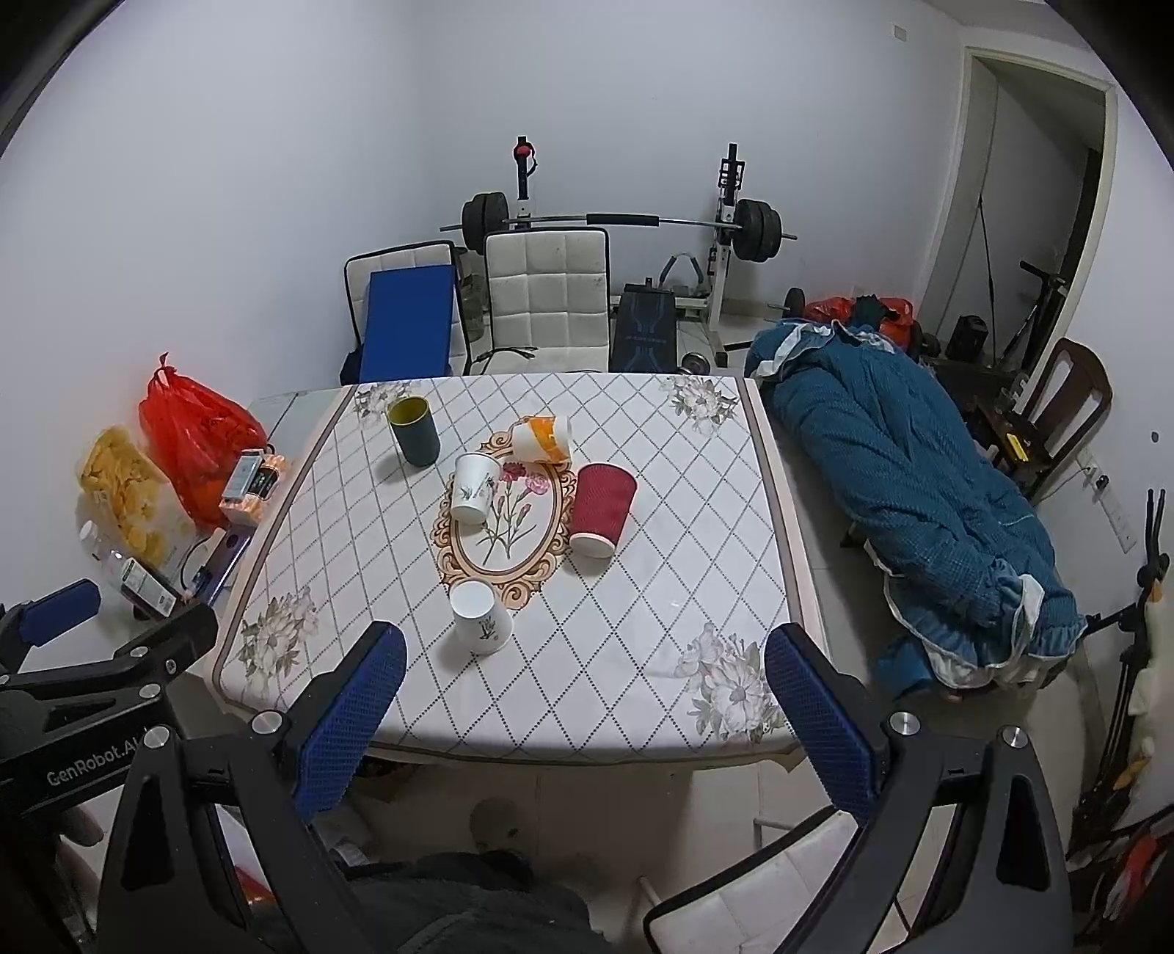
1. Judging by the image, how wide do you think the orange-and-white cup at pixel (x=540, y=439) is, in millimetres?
93
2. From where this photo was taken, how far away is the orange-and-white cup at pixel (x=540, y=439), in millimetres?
691
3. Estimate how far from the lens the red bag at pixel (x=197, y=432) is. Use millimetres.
616
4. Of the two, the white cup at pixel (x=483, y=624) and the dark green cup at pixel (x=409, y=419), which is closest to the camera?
white cup
